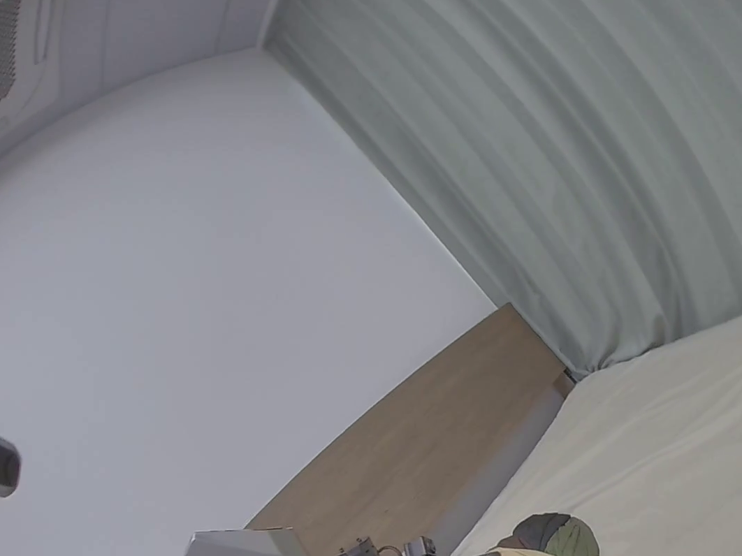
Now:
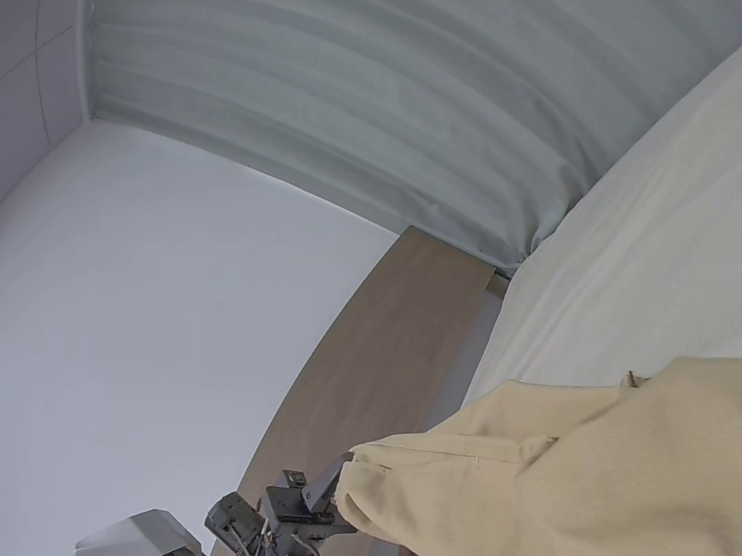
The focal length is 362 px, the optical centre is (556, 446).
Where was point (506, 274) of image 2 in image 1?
[573, 376]
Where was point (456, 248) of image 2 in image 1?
[540, 338]
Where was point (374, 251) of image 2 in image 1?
[472, 313]
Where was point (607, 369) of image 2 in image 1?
[677, 541]
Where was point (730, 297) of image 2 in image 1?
out of view
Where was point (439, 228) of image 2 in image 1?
[532, 316]
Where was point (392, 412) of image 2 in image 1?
[446, 467]
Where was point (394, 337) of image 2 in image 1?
[467, 401]
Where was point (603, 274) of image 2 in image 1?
[681, 451]
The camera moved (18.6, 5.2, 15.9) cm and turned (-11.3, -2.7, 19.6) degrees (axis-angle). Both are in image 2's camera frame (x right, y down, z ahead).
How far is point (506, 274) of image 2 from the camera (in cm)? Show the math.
In image 1: (573, 376)
Lens distortion: too large to triangulate
Depth by eye ≈ 137.7 cm
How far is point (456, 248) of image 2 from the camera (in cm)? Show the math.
In image 1: (540, 338)
Lens distortion: too large to triangulate
Depth by eye ≈ 129.7 cm
